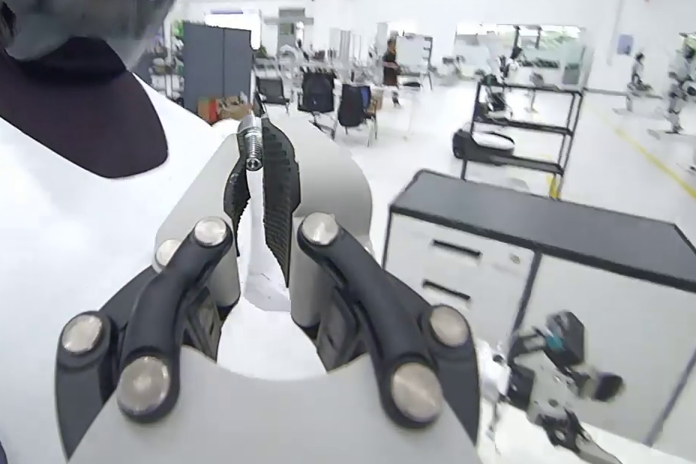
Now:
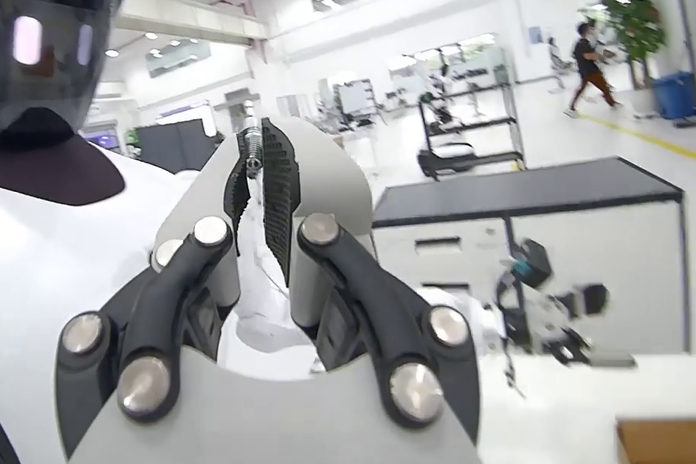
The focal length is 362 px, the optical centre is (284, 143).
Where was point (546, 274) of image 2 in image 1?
[577, 359]
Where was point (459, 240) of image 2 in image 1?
[479, 255]
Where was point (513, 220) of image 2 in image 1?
[544, 257]
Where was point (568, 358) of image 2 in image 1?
[560, 441]
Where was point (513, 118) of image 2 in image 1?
[570, 131]
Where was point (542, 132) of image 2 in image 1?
[591, 151]
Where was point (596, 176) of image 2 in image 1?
[646, 240]
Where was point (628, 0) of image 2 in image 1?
out of view
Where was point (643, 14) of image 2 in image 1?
out of view
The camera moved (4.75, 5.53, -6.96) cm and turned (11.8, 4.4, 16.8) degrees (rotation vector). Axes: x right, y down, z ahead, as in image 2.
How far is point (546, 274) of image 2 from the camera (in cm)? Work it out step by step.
Same point in image 1: (577, 359)
Lens distortion: too large to triangulate
Depth ~ 43.8 cm
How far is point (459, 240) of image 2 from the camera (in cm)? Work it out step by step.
Same point in image 1: (479, 255)
Lens distortion: too large to triangulate
Depth ~ 93.5 cm
